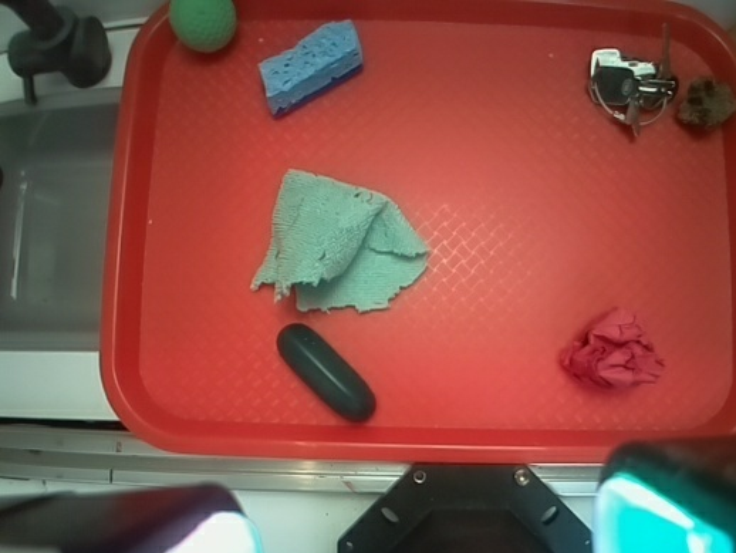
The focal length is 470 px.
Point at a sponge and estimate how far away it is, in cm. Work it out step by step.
Location: (310, 64)
Endpoints: (265, 90), (358, 37)
Size in the image = sqrt((358 - 265)^2 + (90 - 37)^2) = 107 px
Actual size: about 6.5 cm
Distance from the camera = focal length * actual size / size in the image = 470 * 6.5 / 107 = 28.6 cm
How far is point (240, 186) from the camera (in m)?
0.292
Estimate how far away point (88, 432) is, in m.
0.284
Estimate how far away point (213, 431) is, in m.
0.274
